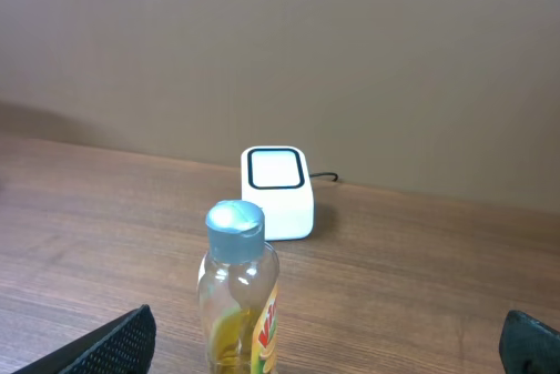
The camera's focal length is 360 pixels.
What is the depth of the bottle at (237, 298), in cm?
20.4
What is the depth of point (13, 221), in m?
0.465
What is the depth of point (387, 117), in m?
0.584
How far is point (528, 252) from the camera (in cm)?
47.7
